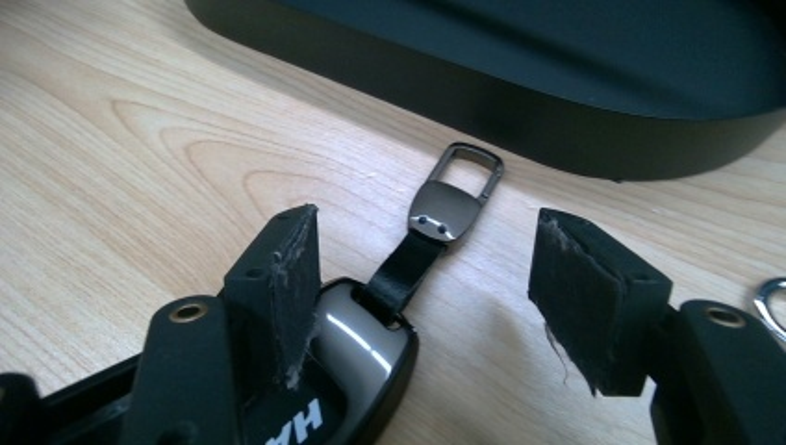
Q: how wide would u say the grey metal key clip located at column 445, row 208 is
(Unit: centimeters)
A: 2.0 centimeters
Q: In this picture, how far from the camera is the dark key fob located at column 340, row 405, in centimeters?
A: 8.1 centimeters
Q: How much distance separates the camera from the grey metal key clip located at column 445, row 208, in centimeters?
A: 12.7 centimeters
